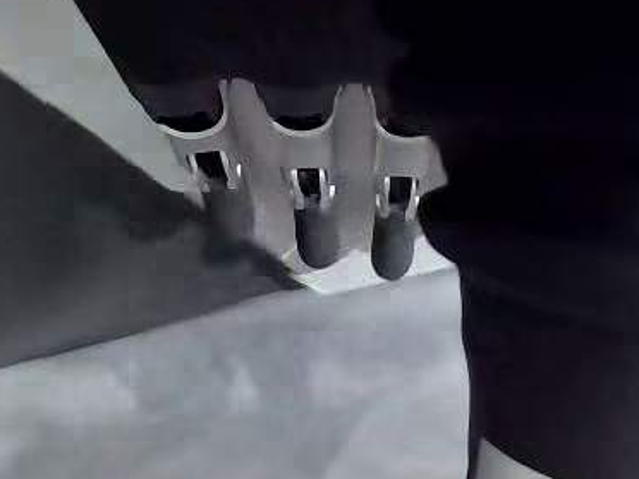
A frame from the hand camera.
Comparing the spot at pixel (332, 72) and the spot at pixel (509, 299), the more distant object is the spot at pixel (332, 72).
Comparing the spot at pixel (237, 175) and the spot at pixel (91, 98), the more distant object is the spot at pixel (91, 98).
Relative to the camera, the spot at pixel (524, 285) sits at a depth of 0.06 m.
The depth of the spot at pixel (490, 272) is 0.06 m.
Between the spot at pixel (237, 175) and the spot at pixel (596, 184), the distance is 0.10 m.
Along the camera's viewing axis, the spot at pixel (596, 184) is 0.05 m out.
